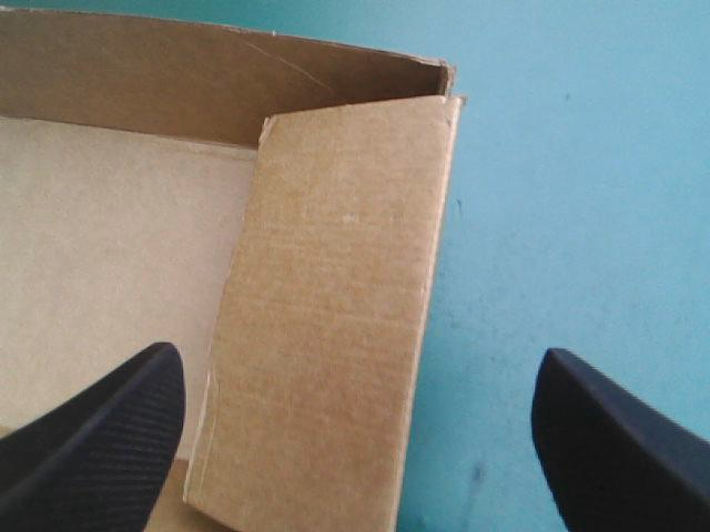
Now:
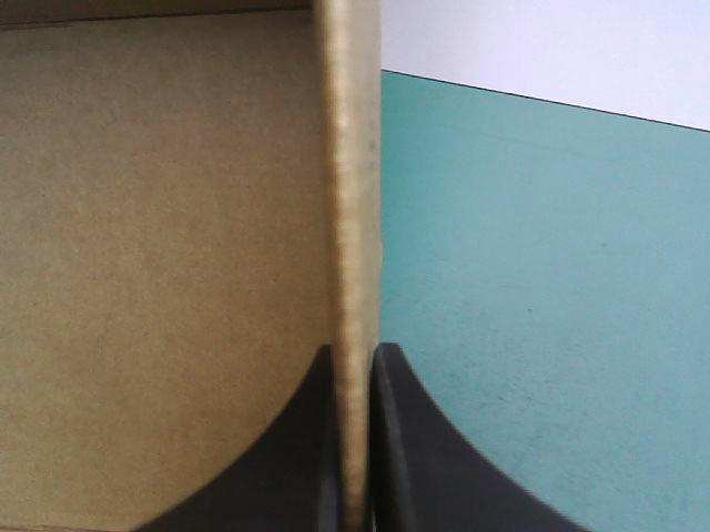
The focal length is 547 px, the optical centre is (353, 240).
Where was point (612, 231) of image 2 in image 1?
[580, 69]
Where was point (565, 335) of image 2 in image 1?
[511, 232]
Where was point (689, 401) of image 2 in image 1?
[682, 312]
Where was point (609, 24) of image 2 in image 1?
out of view
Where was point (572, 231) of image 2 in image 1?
[523, 73]
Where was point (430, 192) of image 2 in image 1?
[311, 26]
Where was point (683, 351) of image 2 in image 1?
[676, 241]
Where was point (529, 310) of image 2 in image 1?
[461, 200]
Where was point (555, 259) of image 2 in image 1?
[497, 120]
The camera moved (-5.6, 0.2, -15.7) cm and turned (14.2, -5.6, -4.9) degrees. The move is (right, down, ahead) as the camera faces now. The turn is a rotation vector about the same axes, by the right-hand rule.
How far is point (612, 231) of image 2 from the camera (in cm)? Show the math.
Same point in image 1: (580, 69)
Lens distortion: small
Corrected for the turn = (580, 69) rotated by (-14.2, 5.6, 4.9) degrees = (643, 227)
Shift in x = 643 − 612 = 31 px
Pixels from centre = 643 − 353 = 290 px
Depth = (focal length × move right − pixels from centre × move ahead) ÷ shift = (547 × (-5.6) − 290 × (-15.7)) ÷ 31 = (-3063.2 − (-4553)) ÷ 31 = 1489.8 ÷ 31 = 48.1 cm
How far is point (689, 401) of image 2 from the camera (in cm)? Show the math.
Same point in image 1: (682, 312)
Lens distortion: small
Corrected for the turn = (682, 312) rotated by (-14.2, 5.6, 4.9) degrees = (775, 504)
Shift in y = 504 − 401 = 103 px
Pixels from centre = 504 − 240 = 264 px
Depth = (focal length × move down − pixels from centre × move ahead) ÷ shift = (547 × 0.2 − 264 × (-15.7)) ÷ 103 = (109.4 − (-4144.8)) ÷ 103 = 4254.2 ÷ 103 = 41.3 cm
